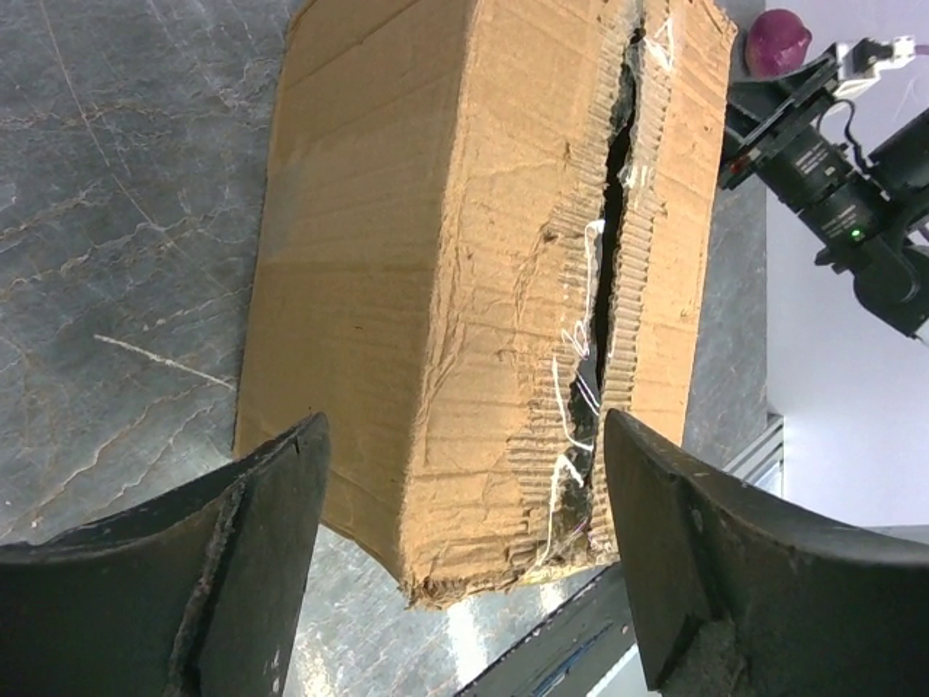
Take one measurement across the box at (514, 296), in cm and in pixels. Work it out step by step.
Actual size ≈ 21.9 cm
Edges: (257, 264), (697, 319)
Size in pixels = √((697 - 257)² + (319 - 264)²) = 443 px
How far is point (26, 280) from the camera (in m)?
0.240
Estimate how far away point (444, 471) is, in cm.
18.0
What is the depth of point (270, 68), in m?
0.298
